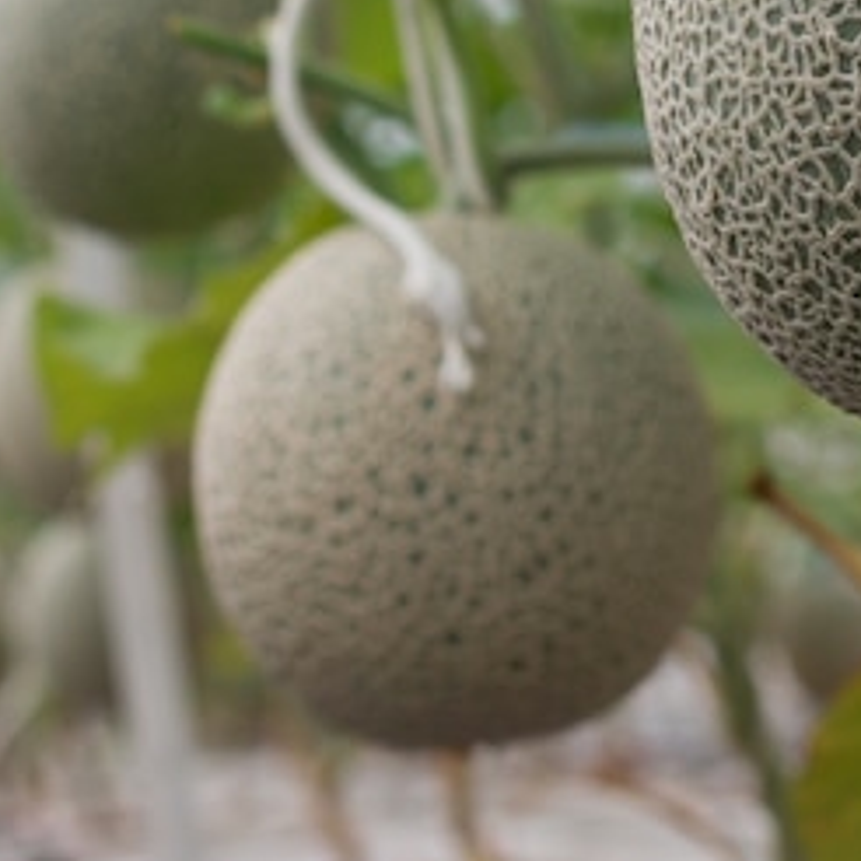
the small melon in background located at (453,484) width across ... 12.0 centimetres.
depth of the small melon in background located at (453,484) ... 82.7 centimetres.
